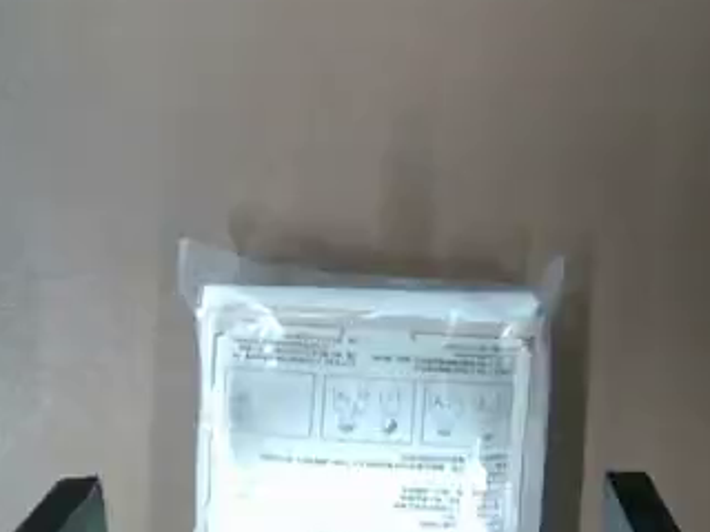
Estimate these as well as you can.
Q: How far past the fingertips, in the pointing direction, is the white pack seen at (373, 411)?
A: 29 mm
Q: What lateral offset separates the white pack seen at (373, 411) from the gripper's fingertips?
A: right: 1 mm
